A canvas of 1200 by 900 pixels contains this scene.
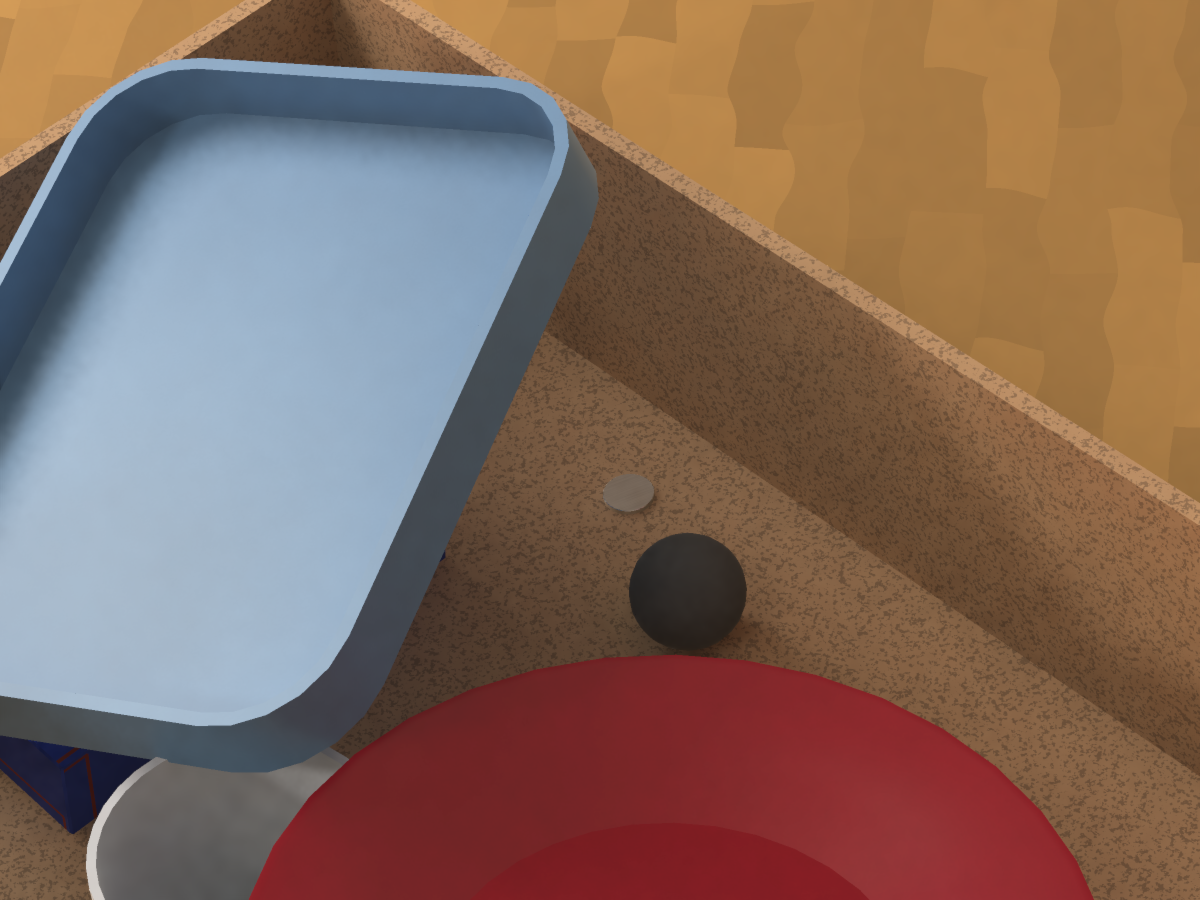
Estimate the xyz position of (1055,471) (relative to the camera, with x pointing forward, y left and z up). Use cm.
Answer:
(140.7, -14.5, -0.7)

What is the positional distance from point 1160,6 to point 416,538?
0.503 m

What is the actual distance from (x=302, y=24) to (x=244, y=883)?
0.345m

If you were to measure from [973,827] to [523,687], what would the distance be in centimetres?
14.6

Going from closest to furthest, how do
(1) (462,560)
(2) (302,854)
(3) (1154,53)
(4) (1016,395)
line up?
(2) (302,854)
(4) (1016,395)
(1) (462,560)
(3) (1154,53)

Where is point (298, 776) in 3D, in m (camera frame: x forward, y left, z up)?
(1.363, 0.093, -0.101)

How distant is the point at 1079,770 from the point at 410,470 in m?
0.248

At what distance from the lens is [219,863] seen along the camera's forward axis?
1.394 m

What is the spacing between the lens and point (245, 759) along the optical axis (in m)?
1.331

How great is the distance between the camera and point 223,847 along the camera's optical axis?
1389 mm

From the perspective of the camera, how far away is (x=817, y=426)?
1503 millimetres

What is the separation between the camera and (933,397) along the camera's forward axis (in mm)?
1437

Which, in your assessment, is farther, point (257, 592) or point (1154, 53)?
point (1154, 53)

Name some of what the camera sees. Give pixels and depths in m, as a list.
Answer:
- tray [260, 391]: 1.427 m

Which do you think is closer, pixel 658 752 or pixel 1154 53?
pixel 658 752

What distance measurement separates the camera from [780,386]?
150.7 centimetres

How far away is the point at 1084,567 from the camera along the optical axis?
1.426 m

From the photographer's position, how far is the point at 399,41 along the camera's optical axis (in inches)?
61.87
